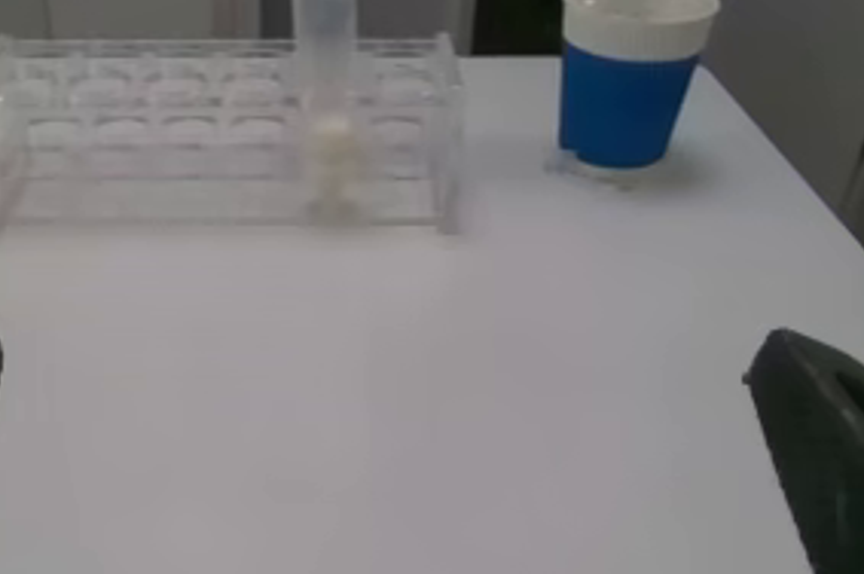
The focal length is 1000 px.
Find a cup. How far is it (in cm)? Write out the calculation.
Location: (642, 13)
Endpoints: (563, 37), (689, 82)
Size in the image = sqrt((689 - 563)**2 + (82 - 37)**2) = 134 px
Real size ~ 6.9 cm
Distance from the camera = focal length * real size / size in the image = 1000 * 6.9 / 134 = 51.5 cm
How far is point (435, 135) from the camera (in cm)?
49.4
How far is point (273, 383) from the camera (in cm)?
40.2
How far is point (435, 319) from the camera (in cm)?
43.6
